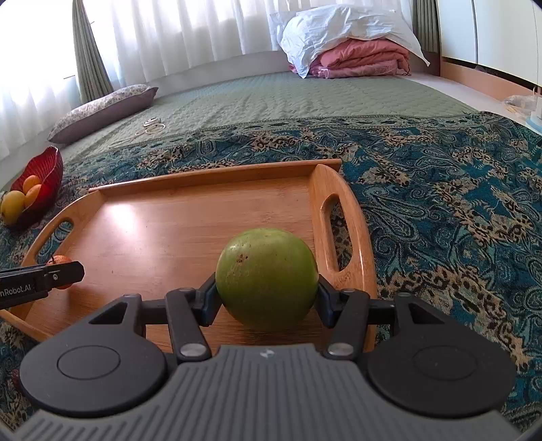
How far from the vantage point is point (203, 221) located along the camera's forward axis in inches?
9.92

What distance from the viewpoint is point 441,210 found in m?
0.217

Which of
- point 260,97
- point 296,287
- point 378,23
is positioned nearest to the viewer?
point 296,287

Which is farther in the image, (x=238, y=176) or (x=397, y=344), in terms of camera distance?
(x=238, y=176)

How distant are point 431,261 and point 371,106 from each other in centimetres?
50.9

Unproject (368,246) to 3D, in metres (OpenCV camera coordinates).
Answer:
(0.065, 0.020, 0.155)

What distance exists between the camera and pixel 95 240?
0.255m

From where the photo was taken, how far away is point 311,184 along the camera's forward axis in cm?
27.6

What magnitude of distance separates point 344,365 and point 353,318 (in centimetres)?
2.4

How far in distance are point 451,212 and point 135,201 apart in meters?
0.383

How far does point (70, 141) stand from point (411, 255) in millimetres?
1496

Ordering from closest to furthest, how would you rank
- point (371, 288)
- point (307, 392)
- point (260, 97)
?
point (307, 392) → point (371, 288) → point (260, 97)

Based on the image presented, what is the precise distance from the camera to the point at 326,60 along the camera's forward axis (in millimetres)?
992

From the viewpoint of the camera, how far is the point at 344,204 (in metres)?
0.197

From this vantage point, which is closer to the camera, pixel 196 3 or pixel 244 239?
pixel 244 239

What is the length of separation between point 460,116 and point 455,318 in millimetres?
584

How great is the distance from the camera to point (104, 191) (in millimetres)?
328

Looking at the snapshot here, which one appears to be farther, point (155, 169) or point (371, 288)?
point (155, 169)

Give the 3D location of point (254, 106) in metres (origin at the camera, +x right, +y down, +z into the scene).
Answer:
(-0.040, -0.324, 0.698)

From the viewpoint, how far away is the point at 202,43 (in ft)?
4.112

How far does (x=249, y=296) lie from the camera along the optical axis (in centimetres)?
10.4

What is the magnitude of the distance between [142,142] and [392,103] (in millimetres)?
657

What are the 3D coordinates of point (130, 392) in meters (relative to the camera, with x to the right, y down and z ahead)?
(-0.029, 0.037, 0.037)
